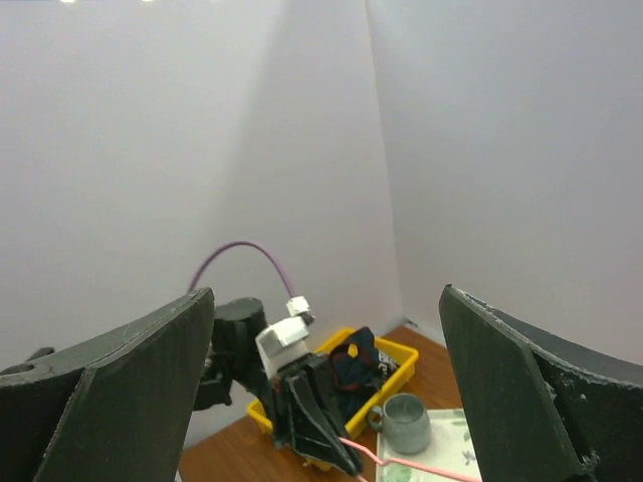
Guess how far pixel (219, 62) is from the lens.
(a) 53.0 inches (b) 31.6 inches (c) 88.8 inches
b

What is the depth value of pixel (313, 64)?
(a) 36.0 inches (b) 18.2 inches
a

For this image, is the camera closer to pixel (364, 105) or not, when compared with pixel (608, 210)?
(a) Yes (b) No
b

